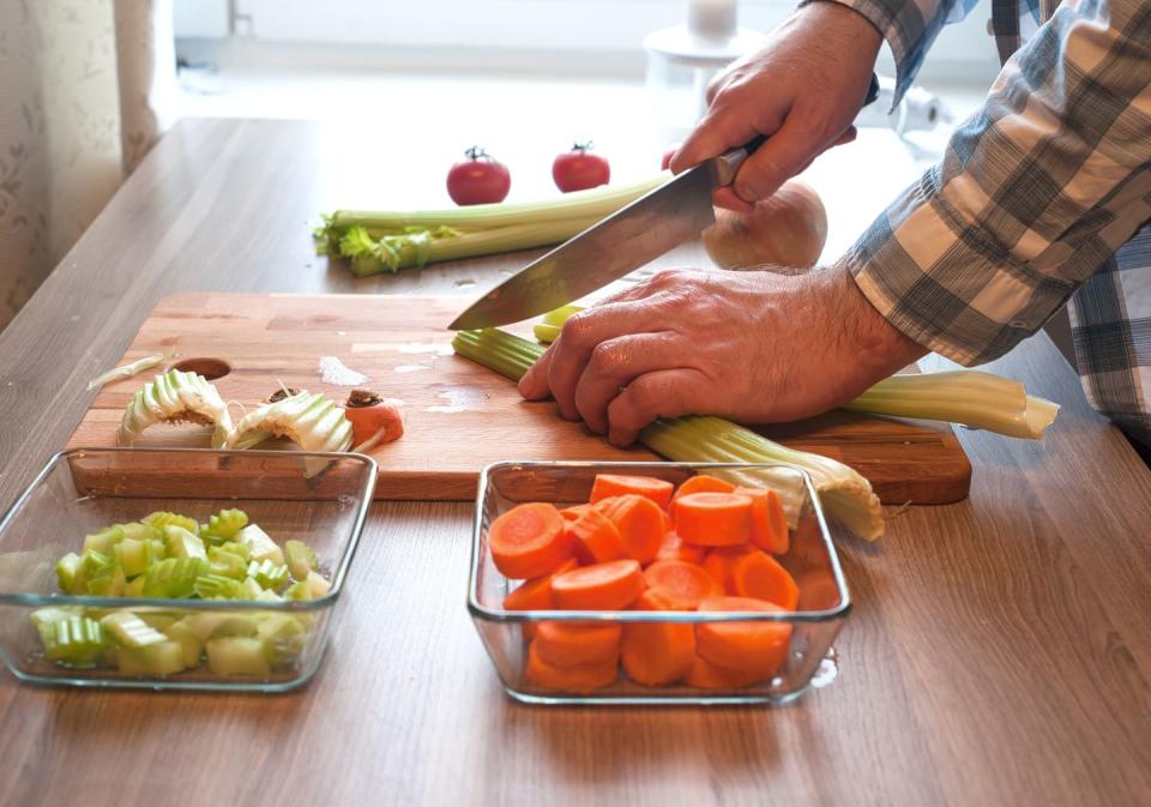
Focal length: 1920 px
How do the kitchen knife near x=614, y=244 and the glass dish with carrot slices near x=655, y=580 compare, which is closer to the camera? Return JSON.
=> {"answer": "glass dish with carrot slices"}
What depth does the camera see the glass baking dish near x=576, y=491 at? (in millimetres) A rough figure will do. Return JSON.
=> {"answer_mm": 932}
